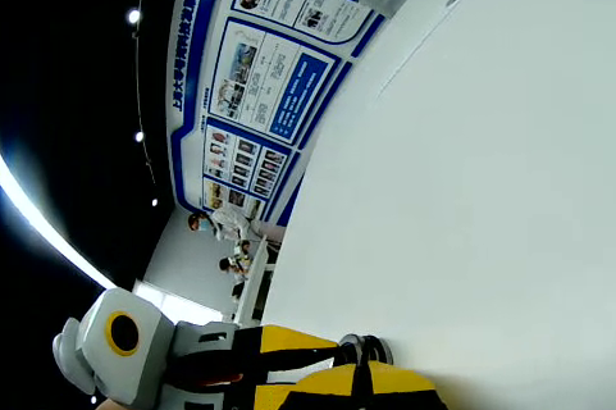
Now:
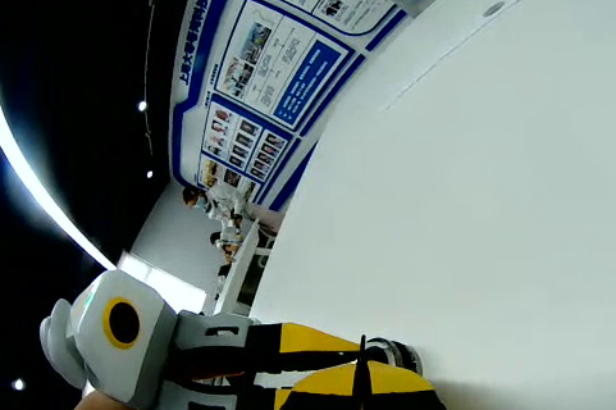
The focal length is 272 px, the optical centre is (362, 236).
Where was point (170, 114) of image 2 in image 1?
[169, 142]
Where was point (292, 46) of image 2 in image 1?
[279, 62]
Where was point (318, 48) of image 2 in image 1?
[304, 60]
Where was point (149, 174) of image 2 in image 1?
[154, 203]
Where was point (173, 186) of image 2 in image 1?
[179, 212]
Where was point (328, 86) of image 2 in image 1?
[319, 97]
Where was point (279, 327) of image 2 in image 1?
[261, 329]
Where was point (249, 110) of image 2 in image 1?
[245, 130]
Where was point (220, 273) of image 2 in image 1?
[234, 293]
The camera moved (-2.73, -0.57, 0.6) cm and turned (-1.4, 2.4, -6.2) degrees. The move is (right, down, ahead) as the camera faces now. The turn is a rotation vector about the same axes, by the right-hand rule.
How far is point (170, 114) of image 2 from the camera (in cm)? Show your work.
Match in image 1: (169, 142)
Lens distortion: too large to triangulate
Depth ≈ 251.5 cm
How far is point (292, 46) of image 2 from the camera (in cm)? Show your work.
Match in image 1: (279, 62)
Lens distortion: too large to triangulate
Depth ≈ 178.4 cm
